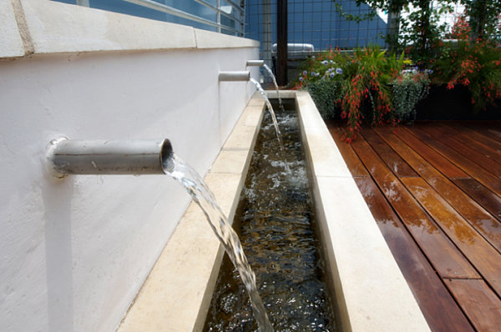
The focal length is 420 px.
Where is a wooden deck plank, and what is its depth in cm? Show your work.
Pixel: (415, 218)
Opposite edges: (355, 141), (470, 278)
Size in the image = sqrt((470 - 355)**2 + (278 - 141)**2) = 179 px
True size ~ 82.5 cm
Depth = focal length * true size / size in the image = 420 * 82.5 / 179 = 193.6 cm
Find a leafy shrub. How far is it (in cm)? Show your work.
Pixel: (408, 94)
Opposite edges: (398, 121), (417, 72)
Size in the image = sqrt((417 - 398)**2 + (121 - 72)**2) = 53 px
True size ~ 45.8 cm
Depth = focal length * true size / size in the image = 420 * 45.8 / 53 = 362.9 cm
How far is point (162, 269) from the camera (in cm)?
155.6
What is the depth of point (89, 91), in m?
1.253
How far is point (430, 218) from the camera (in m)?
1.994
